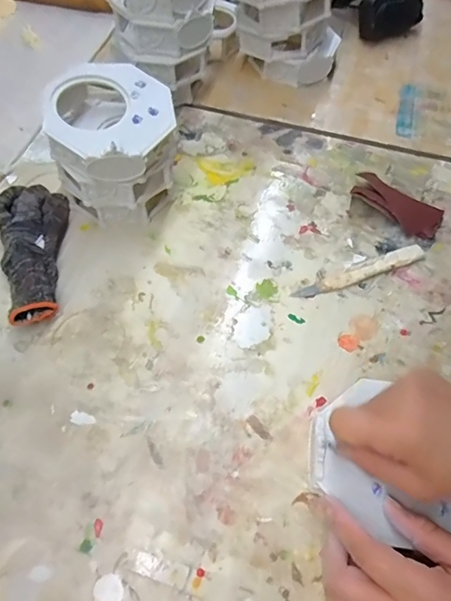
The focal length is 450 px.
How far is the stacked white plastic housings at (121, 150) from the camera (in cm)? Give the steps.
Edge pixels: (106, 62), (106, 223)
Physical size ≈ 16.3 cm
Size in the image = 223 − 62 = 161 px
Distance from the camera = focal length × physical size ÷ size in the image = 450 × 16.3 ÷ 161 = 45.6 cm
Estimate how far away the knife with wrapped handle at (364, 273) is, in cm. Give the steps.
Edge pixels: (293, 297), (422, 250)
Physical size ≈ 13.9 cm
Size in the image = √((422 − 293)² + (297 − 250)²) = 137 px
Distance from the camera = focal length × physical size ÷ size in the image = 450 × 13.9 ÷ 137 = 45.7 cm
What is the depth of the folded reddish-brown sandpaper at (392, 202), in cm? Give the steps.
Edge pixels: (354, 185), (437, 230)
Physical size ≈ 10.3 cm
Size in the image = √((437 − 354)² + (230 − 185)²) = 94 px
Distance from the camera = focal length × physical size ÷ size in the image = 450 × 10.3 ÷ 94 = 49.3 cm
